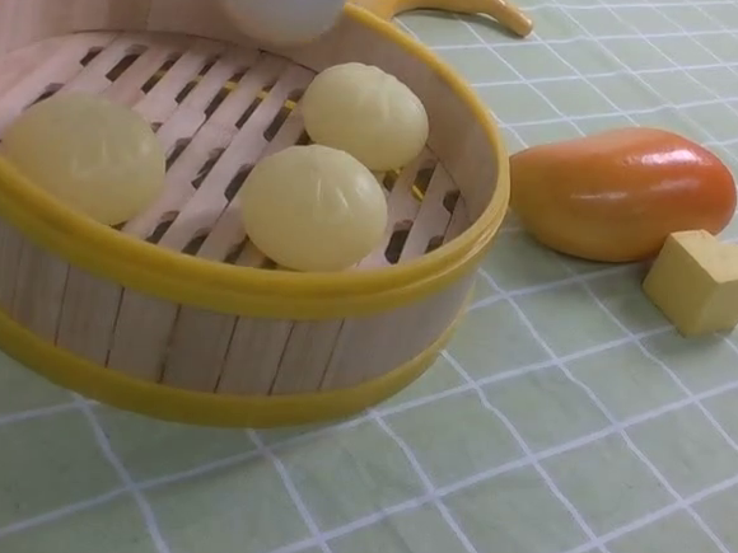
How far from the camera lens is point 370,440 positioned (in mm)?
419

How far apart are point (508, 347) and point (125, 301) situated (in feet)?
0.595

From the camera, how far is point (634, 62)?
775mm

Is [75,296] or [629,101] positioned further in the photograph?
[629,101]

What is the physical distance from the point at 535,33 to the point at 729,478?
38.2 centimetres

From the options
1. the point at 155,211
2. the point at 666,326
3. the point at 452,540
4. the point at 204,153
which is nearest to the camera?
the point at 452,540

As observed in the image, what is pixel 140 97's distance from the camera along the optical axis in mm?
495

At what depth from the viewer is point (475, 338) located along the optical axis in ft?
1.589

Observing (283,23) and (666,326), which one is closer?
(283,23)

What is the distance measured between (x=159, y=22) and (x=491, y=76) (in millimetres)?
230

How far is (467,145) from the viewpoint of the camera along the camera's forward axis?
503 mm

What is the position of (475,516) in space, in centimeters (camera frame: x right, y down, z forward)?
(3.8, 8.5, 40.8)

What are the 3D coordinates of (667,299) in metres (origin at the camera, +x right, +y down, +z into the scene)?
(0.140, 0.011, 0.534)

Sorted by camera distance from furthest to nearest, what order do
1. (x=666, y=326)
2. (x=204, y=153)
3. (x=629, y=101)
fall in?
(x=629, y=101)
(x=666, y=326)
(x=204, y=153)

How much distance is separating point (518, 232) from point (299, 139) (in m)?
0.121

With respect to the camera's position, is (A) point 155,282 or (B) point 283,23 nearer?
(A) point 155,282

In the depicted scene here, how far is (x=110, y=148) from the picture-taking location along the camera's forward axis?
15.92 inches

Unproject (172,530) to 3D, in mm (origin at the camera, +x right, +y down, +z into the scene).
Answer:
(-61, 79, 365)

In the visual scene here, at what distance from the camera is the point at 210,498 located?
37.9 cm

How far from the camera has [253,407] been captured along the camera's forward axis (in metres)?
0.401

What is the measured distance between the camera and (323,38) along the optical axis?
539 millimetres

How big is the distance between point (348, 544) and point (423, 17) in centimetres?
42.4

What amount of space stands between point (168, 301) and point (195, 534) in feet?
0.240
